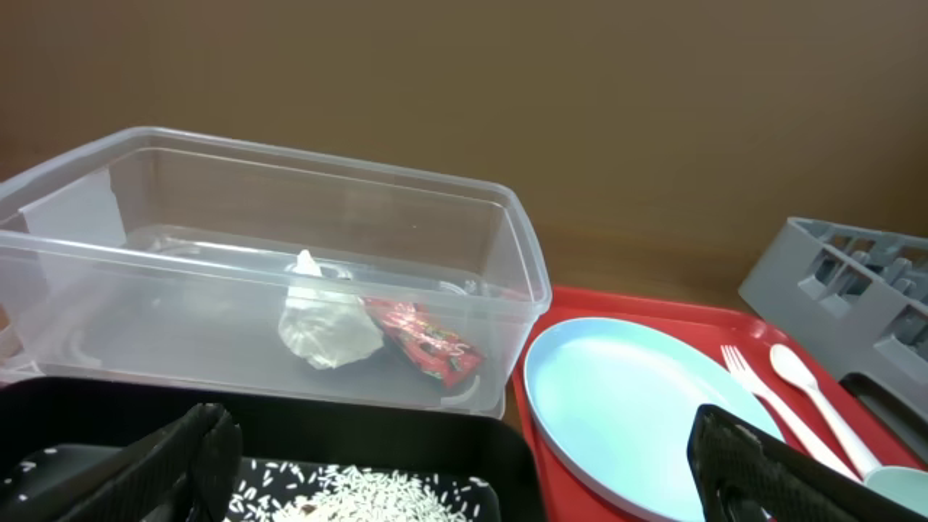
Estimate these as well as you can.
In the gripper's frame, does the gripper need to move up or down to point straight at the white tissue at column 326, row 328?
Down
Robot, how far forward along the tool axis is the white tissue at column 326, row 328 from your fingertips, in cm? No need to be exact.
15cm
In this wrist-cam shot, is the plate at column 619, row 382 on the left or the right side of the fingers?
Right
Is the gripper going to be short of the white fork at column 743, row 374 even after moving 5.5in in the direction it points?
Yes
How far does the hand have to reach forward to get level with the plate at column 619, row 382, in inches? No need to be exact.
9in
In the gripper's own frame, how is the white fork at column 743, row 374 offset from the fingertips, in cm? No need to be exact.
24cm right, then 19cm down, then 25cm forward
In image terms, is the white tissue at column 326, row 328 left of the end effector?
Yes
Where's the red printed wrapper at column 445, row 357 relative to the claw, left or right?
Left
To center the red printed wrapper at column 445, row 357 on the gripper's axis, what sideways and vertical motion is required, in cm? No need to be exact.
1cm left, then 10cm down
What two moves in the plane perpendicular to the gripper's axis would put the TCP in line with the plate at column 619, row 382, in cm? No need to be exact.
12cm right, then 18cm down
